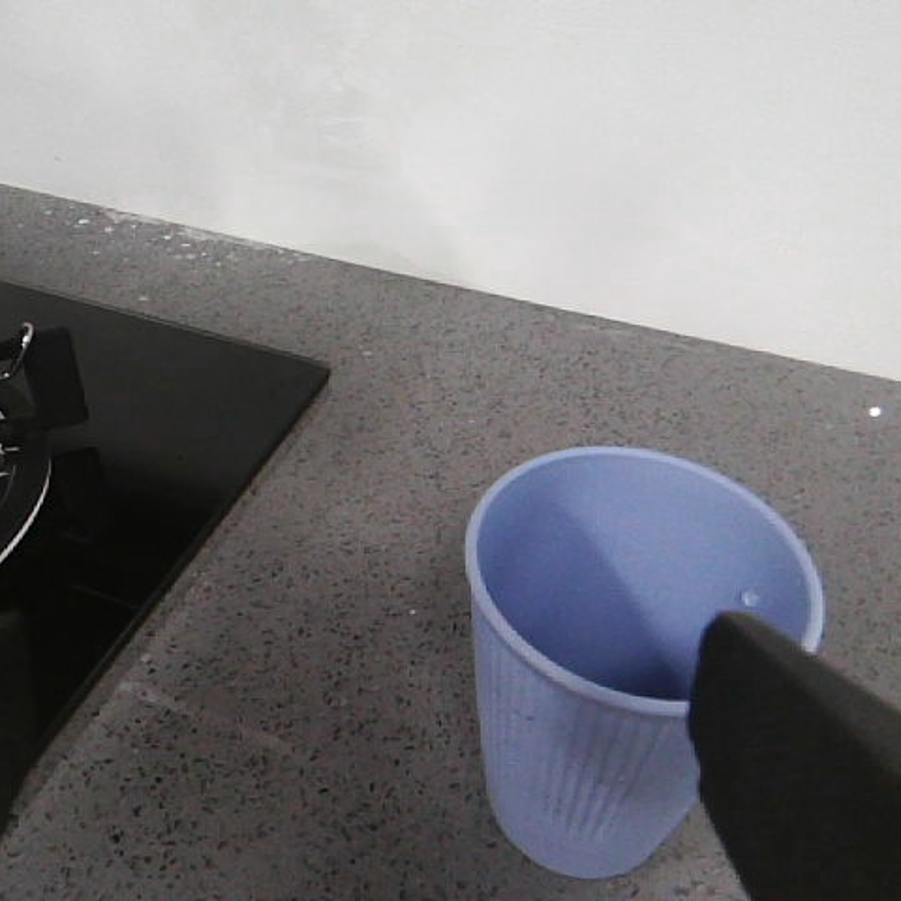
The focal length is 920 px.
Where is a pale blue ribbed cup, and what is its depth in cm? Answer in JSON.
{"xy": [605, 552], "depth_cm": 25.9}
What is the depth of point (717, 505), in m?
0.239
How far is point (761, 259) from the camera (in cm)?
43.1
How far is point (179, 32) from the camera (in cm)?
47.5
